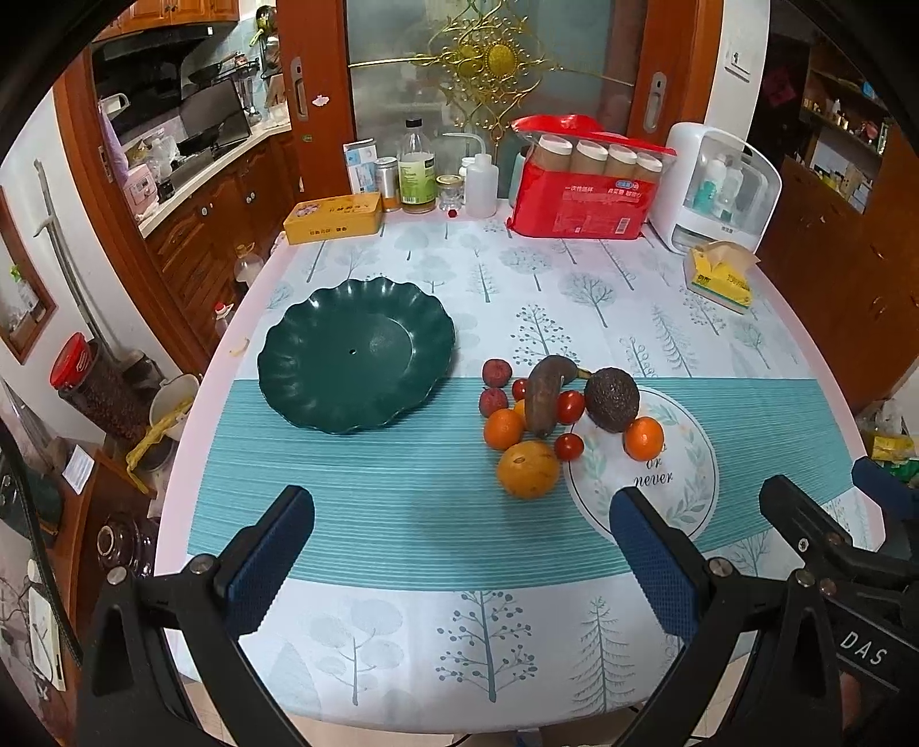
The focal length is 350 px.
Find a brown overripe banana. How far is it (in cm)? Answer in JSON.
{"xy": [543, 393], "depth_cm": 31.2}
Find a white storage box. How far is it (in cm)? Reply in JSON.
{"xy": [718, 192], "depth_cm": 50.7}
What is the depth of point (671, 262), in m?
0.580
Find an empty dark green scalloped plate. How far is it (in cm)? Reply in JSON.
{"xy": [354, 354], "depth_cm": 40.9}
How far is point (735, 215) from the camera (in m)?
0.490
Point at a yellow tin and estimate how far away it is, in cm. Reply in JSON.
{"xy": [334, 217], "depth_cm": 55.7}
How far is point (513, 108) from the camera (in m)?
0.549
